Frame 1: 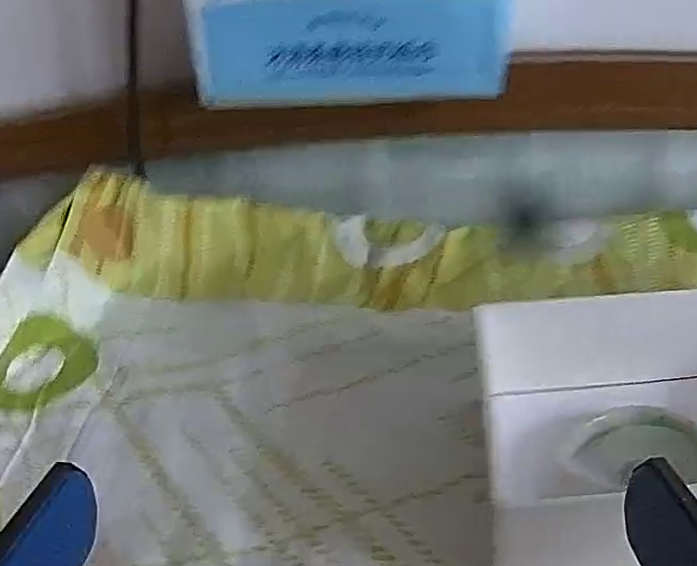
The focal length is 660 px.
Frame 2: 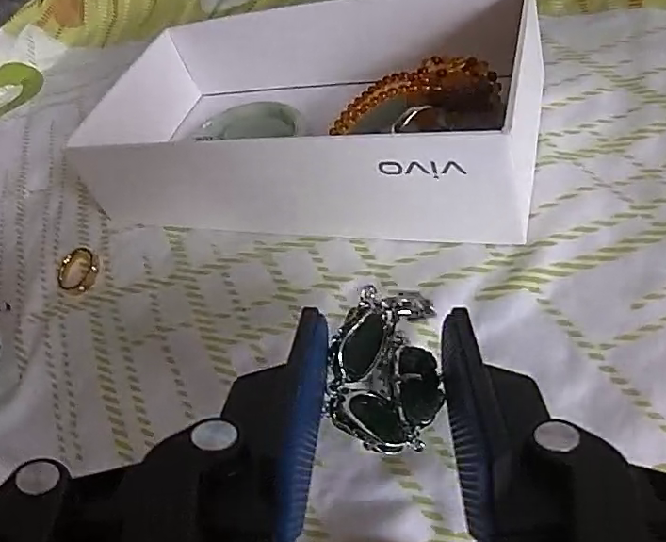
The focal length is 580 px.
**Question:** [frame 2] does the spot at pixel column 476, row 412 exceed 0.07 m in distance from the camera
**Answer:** Yes

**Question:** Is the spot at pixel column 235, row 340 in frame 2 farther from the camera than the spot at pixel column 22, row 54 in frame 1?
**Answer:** No

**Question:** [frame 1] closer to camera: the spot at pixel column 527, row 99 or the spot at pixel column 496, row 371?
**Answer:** The spot at pixel column 496, row 371

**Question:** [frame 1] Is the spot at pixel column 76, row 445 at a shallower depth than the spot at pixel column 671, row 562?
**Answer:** No

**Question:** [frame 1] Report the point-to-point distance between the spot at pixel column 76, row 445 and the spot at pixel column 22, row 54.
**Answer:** 0.278 m

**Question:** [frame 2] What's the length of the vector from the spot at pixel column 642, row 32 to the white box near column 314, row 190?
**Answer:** 0.176 m

